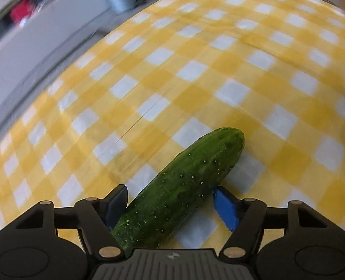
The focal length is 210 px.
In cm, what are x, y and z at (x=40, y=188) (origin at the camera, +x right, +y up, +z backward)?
(-15.5, -5.6, -21.0)

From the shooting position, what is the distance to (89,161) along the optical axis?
210mm

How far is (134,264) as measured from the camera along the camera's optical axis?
0.055 meters

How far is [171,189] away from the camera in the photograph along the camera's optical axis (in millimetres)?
135

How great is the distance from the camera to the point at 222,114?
20.0 cm

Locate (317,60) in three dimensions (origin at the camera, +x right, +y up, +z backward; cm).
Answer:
(17.9, 9.8, -20.4)

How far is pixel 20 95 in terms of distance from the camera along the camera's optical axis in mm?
1091

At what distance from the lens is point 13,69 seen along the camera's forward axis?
1.062 m

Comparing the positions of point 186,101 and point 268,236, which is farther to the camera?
point 186,101

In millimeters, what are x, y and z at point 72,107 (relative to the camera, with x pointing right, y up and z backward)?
(-131, 43, -256)

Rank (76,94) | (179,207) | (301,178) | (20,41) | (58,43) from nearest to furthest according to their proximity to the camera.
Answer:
(179,207) < (301,178) < (76,94) < (20,41) < (58,43)

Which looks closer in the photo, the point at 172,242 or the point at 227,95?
the point at 172,242

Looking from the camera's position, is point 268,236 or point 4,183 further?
point 4,183

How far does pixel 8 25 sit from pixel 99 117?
1619 mm

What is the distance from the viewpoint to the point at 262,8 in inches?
10.70

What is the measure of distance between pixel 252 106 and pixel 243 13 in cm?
18.0

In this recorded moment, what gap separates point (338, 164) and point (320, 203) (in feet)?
0.139

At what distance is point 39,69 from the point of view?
3.826 ft

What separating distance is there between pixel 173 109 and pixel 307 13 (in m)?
0.284

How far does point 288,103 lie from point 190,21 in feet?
0.643

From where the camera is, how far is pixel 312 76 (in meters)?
0.195

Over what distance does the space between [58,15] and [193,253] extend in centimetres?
153.9

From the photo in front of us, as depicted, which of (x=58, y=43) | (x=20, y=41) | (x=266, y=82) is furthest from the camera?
(x=58, y=43)
